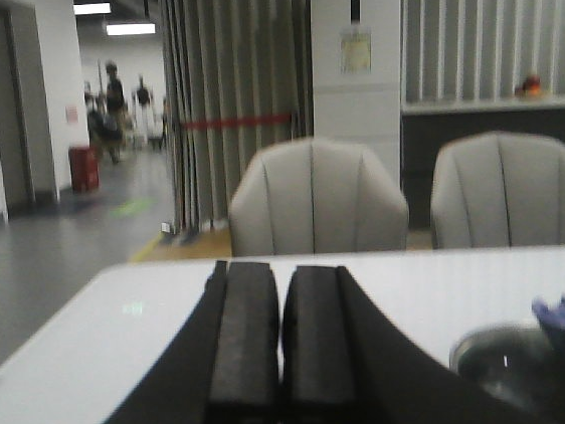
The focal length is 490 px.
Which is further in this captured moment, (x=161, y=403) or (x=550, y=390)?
(x=550, y=390)

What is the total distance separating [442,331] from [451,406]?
596 mm

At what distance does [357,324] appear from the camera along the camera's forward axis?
3.38 inches

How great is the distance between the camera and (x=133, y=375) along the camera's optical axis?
0.555 metres

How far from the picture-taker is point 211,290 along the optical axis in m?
0.097

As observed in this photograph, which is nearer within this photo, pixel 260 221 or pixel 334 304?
pixel 334 304

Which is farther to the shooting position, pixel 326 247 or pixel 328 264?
pixel 326 247

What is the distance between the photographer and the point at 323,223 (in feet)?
4.504

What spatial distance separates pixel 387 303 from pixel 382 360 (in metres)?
0.658

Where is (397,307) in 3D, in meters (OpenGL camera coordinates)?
(0.160, -0.133, -0.695)

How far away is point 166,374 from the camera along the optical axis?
73mm

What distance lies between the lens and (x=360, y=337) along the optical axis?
0.082 metres

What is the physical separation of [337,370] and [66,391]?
0.531m

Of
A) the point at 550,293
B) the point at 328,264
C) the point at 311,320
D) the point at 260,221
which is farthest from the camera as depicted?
the point at 260,221

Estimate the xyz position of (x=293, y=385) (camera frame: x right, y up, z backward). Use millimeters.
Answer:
(2, -27, -80)

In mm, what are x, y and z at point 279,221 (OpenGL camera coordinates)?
(-7, -26, -1351)

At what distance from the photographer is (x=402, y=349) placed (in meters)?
0.079

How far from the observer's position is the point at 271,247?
1.337m

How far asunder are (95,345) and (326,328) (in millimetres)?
577

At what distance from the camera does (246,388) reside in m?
0.076

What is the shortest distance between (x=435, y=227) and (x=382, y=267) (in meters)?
0.439

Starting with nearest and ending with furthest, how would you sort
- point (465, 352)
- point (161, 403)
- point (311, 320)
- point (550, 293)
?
point (161, 403)
point (311, 320)
point (465, 352)
point (550, 293)

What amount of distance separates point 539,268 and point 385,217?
0.486 metres
